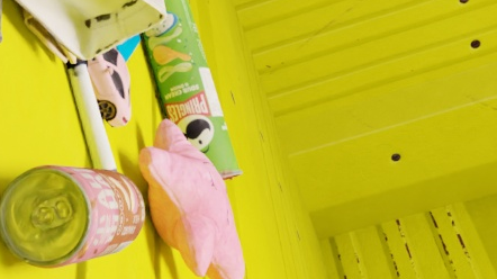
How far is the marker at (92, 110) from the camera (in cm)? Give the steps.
Edges: (75, 64), (105, 170)
True size parallel to the image plane ~ 9.0 cm
Size in the image = sqrt((105 - 75)**2 + (170 - 64)**2) = 110 px
Focal length ~ 1030 px
Distance from the camera = focal length * true size / size in the image = 1030 * 9.0 / 110 = 84.3 cm
